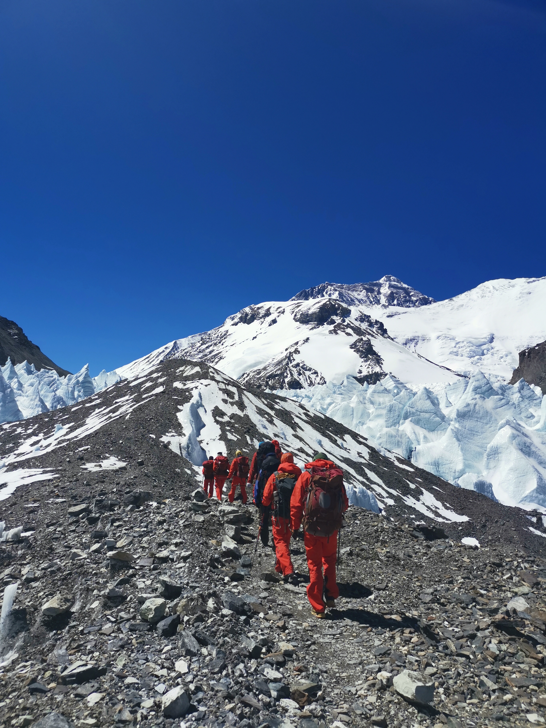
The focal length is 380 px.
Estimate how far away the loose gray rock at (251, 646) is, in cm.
532.8
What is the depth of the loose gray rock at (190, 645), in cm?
525.8
